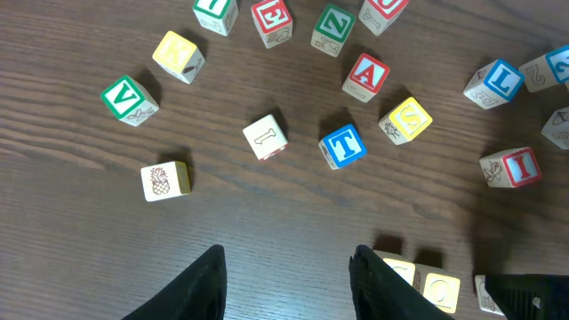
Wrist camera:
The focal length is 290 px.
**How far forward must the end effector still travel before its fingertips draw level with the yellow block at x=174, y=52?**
Roughly 7.9 in.

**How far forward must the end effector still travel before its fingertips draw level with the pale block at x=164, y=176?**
Roughly 5.7 in.

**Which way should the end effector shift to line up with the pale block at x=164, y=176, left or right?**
I'm going with left.

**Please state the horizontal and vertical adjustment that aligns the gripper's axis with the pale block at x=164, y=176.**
The in-plane displacement from the gripper axis to the pale block at x=164, y=176 amounts to 4.1 in to the left and 1.9 in down.

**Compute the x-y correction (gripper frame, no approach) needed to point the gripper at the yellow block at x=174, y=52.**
It's 3.9 in to the left and 1.8 in up in the gripper's frame.

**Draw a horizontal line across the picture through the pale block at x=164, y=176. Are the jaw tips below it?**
Yes.

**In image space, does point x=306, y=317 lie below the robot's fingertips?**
Yes.

